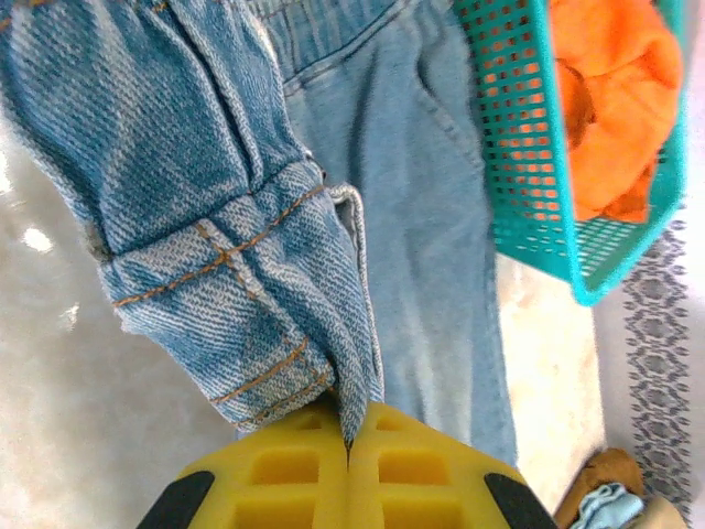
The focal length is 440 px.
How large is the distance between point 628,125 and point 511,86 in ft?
0.585

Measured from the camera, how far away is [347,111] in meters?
0.289

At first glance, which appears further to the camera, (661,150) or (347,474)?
(661,150)

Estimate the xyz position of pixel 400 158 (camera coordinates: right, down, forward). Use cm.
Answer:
(4.1, -8.1, 31.9)

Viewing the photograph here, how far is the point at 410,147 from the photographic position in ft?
1.058

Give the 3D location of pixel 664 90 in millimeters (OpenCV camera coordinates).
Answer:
(302, -168, 405)

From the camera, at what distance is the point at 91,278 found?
0.750ft

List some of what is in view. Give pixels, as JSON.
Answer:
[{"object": "trousers", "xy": [221, 220]}]

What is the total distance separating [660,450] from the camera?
2.137 feet

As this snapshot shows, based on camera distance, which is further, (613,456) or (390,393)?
(613,456)

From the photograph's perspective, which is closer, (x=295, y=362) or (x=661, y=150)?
(x=295, y=362)

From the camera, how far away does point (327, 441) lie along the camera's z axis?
7.3 centimetres

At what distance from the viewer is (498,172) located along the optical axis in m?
0.374

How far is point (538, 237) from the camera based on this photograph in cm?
36.8

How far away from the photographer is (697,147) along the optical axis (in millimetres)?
456

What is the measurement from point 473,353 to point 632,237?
0.641 ft

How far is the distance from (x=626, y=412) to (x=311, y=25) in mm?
713

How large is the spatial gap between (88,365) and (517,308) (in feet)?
1.378
